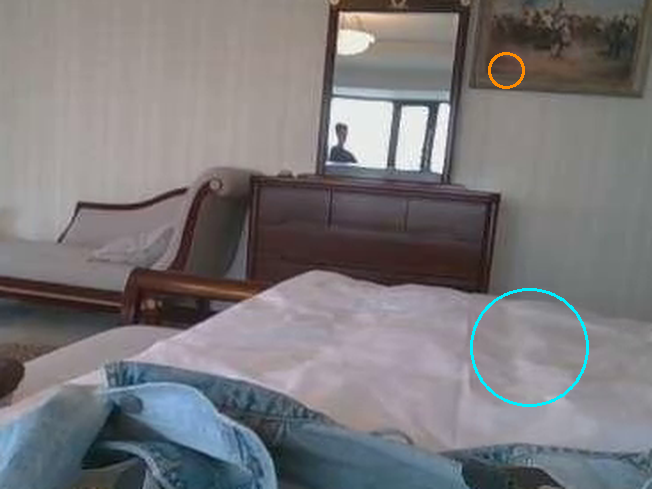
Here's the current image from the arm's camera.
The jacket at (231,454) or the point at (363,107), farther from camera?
point at (363,107)
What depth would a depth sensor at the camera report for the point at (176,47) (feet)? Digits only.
12.8
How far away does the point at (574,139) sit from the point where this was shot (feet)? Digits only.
11.8
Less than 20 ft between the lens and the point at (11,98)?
yep
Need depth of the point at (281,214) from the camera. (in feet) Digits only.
11.2
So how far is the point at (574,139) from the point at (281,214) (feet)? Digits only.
4.9
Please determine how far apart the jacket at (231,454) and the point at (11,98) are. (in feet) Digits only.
13.6
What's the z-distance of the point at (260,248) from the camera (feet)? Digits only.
11.3
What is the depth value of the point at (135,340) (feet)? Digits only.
5.6
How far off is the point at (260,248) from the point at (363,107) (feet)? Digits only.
3.1
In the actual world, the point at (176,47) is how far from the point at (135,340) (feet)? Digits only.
8.5
